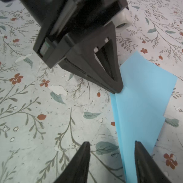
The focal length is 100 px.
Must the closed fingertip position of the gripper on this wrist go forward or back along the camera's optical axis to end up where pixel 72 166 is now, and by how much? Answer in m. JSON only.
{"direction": "back", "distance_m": 0.023}

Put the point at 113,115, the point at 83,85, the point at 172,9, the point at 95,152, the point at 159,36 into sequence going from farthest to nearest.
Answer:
the point at 172,9, the point at 159,36, the point at 83,85, the point at 113,115, the point at 95,152

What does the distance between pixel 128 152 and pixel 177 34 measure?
31.5 centimetres

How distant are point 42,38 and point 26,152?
122mm

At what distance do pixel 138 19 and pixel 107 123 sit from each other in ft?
0.995

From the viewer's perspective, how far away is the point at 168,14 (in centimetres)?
29.3

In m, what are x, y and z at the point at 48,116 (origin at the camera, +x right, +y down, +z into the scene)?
(-0.056, 0.033, 0.159)

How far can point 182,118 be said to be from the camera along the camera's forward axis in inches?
5.36

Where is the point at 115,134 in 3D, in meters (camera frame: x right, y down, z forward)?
(0.033, 0.055, 0.138)

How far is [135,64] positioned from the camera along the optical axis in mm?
190

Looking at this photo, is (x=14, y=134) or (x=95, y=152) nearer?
(x=95, y=152)

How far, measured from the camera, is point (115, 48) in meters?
0.124

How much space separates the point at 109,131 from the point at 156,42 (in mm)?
232

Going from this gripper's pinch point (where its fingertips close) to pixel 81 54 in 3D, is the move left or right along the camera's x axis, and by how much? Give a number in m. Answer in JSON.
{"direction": "left", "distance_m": 0.027}

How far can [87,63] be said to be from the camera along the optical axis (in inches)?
3.77

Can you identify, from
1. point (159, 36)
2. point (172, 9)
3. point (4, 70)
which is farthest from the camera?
point (172, 9)

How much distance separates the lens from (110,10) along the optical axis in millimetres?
94

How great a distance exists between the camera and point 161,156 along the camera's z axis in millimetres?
118

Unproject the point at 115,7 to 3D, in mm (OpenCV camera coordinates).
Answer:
(22, -72, 90)

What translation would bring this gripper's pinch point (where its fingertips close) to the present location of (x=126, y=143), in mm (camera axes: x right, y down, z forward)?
(27, 16, 35)

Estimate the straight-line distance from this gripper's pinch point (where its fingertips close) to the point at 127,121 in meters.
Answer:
0.056

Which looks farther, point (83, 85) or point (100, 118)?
point (83, 85)

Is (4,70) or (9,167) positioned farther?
(4,70)

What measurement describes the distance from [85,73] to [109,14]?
0.062m

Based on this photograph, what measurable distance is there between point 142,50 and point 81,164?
0.231 metres

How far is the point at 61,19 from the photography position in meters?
0.078

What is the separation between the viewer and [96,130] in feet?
0.469
